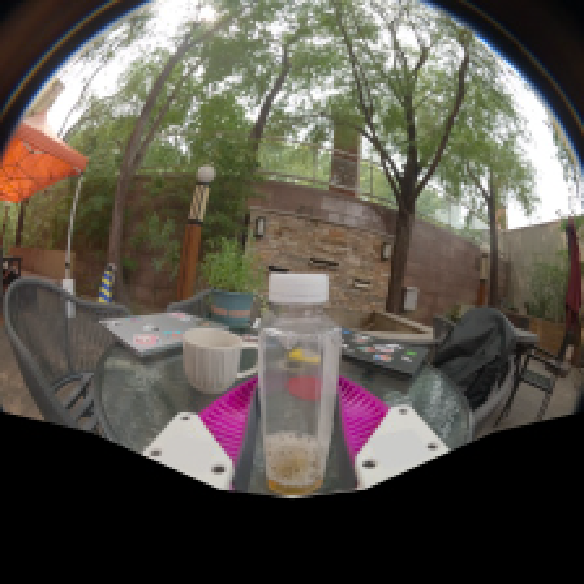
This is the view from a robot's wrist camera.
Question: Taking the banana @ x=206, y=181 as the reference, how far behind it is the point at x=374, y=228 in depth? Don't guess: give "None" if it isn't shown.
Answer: None

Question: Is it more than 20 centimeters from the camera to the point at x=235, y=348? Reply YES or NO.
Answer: YES.

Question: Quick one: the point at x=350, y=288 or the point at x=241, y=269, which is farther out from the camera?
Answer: The point at x=350, y=288.

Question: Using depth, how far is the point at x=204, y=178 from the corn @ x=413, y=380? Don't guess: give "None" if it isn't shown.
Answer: None

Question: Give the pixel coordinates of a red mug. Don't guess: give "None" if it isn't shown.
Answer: None

